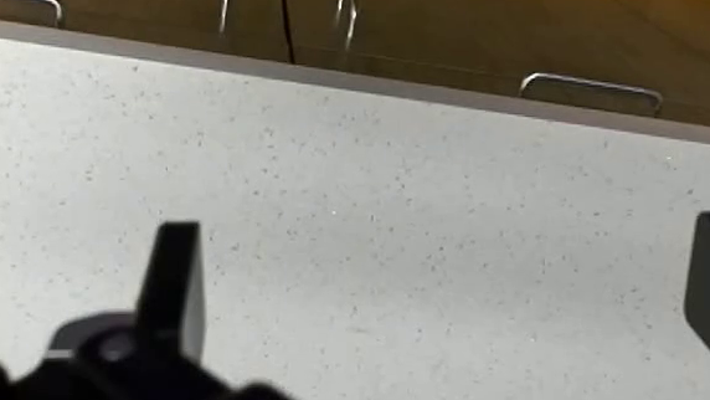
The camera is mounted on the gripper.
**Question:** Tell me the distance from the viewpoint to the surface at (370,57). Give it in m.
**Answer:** 0.758 metres

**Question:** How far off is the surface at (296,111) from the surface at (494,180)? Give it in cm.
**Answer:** 12.9 centimetres

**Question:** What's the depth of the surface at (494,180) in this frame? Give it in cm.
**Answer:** 55.9 centimetres

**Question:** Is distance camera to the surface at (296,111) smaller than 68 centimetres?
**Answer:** Yep

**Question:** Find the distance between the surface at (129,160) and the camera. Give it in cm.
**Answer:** 53.1 centimetres

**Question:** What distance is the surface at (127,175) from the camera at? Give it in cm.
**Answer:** 53.5 centimetres

